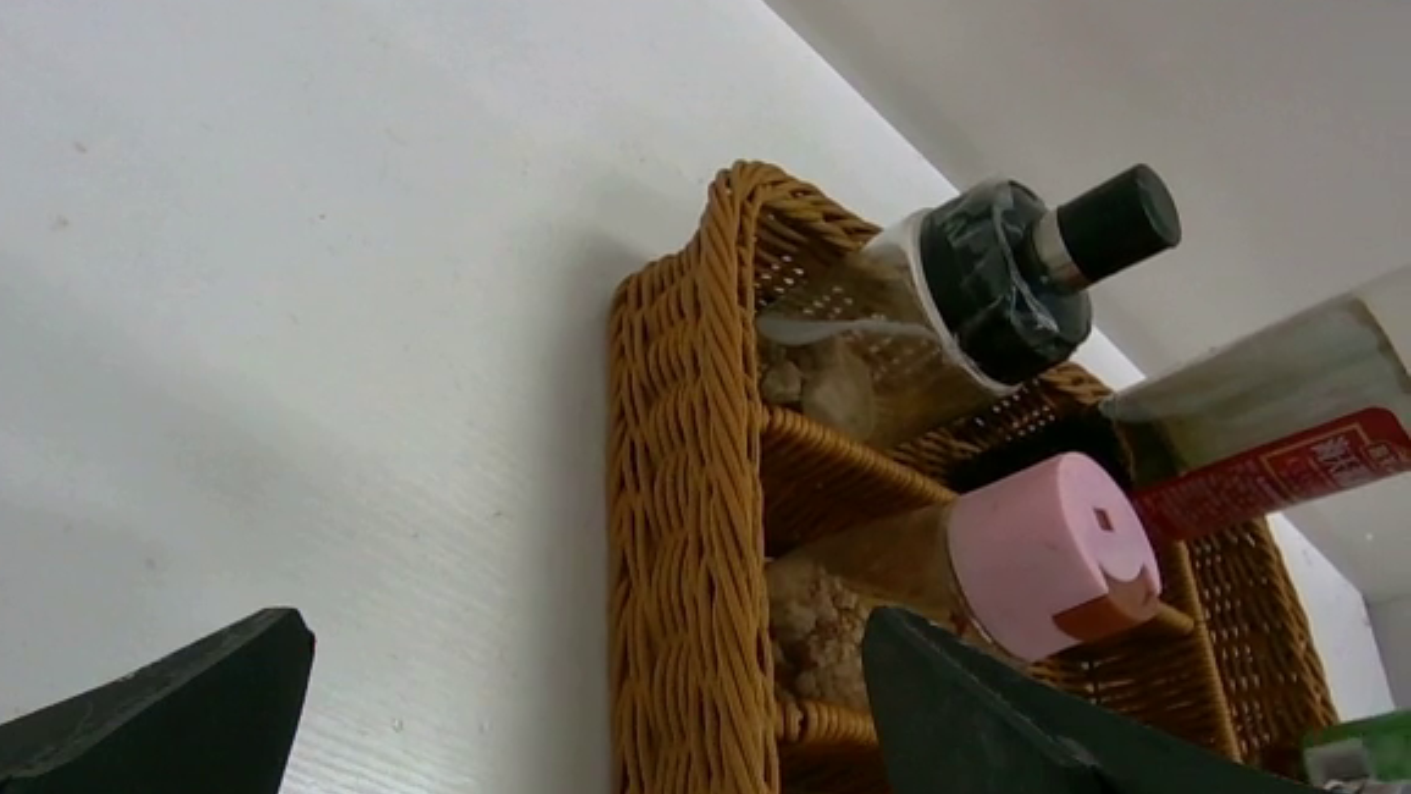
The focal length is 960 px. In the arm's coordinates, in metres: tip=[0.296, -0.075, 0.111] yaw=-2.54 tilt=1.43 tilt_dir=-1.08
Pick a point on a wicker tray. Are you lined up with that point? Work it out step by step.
Wicker tray: pixel (740, 780)
Going straight down, the gripper lands at: (326, 765)
Offset right in the image ≈ 0.071 m
Offset up in the image ≈ -0.004 m
Image right, in the arm's axes = (cos(yaw), sin(yaw)) = (cos(-2.54), sin(-2.54)) = (-0.824, -0.566)
Image up, in the arm's axes = (-sin(yaw), cos(yaw)) = (0.566, -0.824)
Move = offset right × image right + offset up × image up = 0.071 × (-0.824, -0.566) + (-0.004) × (0.566, -0.824) = (-0.061, -0.037) m
Goal = tip + move = (0.296, -0.075) + (-0.061, -0.037) = (0.235, -0.112) m
Length of the move = √((-0.061)² + (-0.037)²) = 0.071 m
Lined up (within 0.02 m)? 0.071 ≥ 0.02, so no
